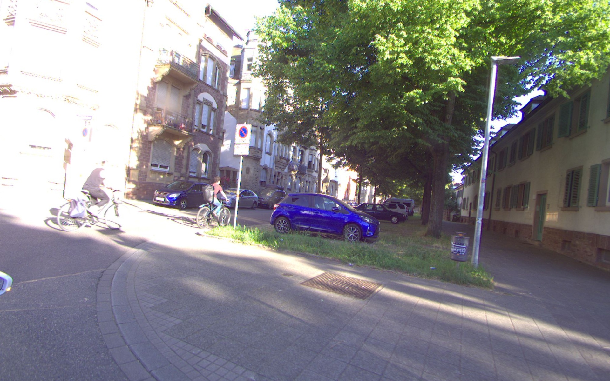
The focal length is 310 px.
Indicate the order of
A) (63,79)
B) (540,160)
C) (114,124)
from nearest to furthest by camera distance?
1. (63,79)
2. (540,160)
3. (114,124)

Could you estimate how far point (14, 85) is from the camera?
1381 centimetres

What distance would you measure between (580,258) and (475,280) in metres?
7.88

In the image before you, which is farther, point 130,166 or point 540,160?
point 130,166

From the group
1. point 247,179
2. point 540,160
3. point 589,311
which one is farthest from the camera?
point 247,179

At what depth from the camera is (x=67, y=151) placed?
15101mm

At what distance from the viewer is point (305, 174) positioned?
149 feet

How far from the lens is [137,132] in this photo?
60.3 feet

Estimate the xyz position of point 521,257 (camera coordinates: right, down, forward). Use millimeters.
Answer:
(6929, 1831, 10105)

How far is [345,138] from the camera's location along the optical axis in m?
13.1

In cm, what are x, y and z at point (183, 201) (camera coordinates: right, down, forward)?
(-687, 14, 1747)

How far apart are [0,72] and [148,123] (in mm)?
6533

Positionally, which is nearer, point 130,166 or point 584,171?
point 584,171

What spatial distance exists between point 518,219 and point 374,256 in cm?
1500

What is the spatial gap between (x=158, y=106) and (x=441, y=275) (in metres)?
19.5

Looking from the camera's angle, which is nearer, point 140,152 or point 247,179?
point 140,152

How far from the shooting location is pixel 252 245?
8.17m

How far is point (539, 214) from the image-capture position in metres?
15.3

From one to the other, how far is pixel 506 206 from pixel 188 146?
22153 millimetres

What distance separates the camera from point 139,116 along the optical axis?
18.4 meters

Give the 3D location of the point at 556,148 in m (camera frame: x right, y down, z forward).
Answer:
(11.05, -2.15, 13.86)

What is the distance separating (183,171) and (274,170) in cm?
1511

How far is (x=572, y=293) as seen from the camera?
611cm
